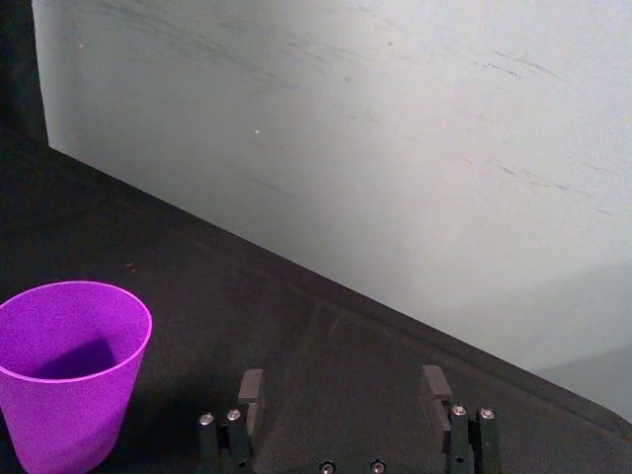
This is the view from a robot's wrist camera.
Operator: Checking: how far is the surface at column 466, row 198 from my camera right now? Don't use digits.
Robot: Six hundred forty-three millimetres.
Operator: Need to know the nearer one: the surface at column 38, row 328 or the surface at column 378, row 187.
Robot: The surface at column 38, row 328.
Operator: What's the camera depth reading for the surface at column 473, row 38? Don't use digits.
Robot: Five hundred sixty millimetres.
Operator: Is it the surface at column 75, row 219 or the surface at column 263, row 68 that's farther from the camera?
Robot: The surface at column 263, row 68.
